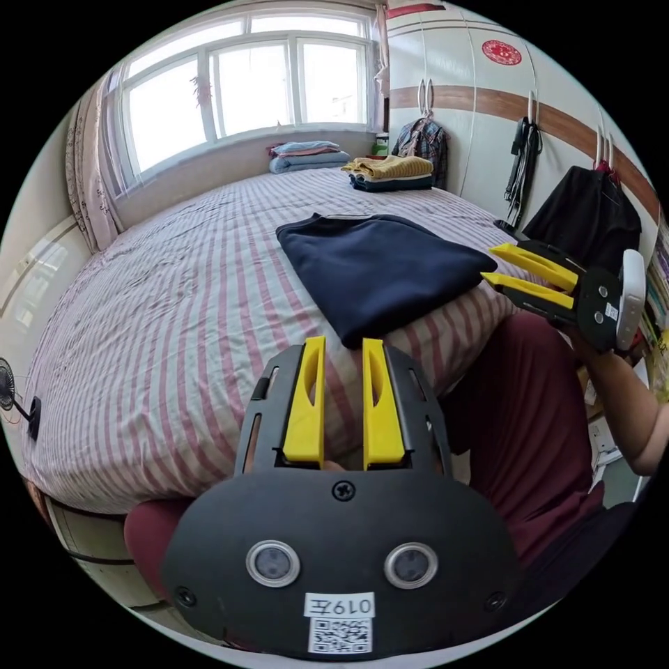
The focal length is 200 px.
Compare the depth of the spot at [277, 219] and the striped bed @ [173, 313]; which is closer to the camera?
Should be the striped bed @ [173, 313].
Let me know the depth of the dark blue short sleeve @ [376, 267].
It's 11.5 inches away.
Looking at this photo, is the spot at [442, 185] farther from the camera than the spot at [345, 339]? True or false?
True
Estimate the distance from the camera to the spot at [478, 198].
Looks like 42.8 inches.
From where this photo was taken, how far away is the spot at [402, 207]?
The depth is 22.7 inches.
